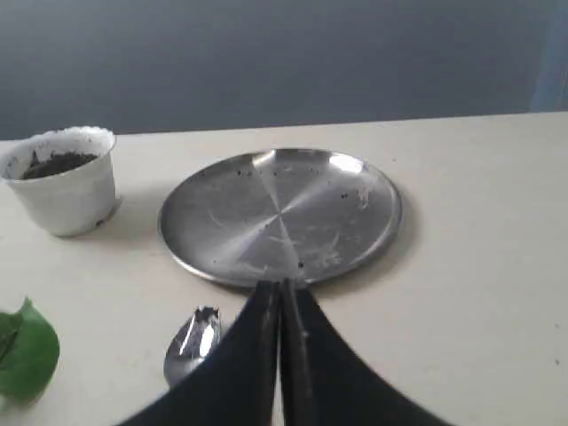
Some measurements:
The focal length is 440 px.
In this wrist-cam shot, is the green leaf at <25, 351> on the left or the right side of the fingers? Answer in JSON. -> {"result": "left"}
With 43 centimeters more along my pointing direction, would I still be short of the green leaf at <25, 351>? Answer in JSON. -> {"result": false}
